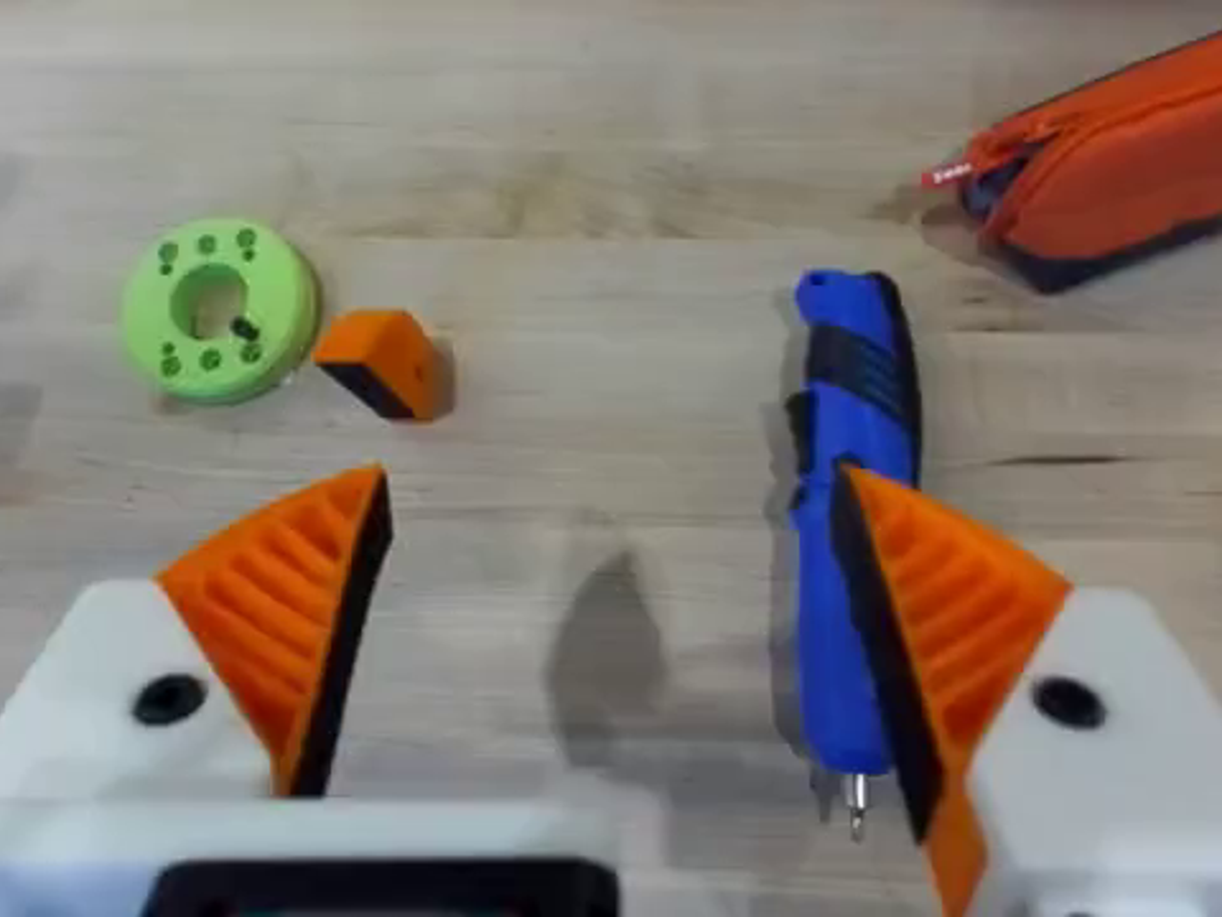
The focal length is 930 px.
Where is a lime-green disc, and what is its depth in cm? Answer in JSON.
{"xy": [220, 309], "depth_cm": 44.9}
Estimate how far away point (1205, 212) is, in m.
0.39
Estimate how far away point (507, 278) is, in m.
0.44
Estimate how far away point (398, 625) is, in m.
0.41
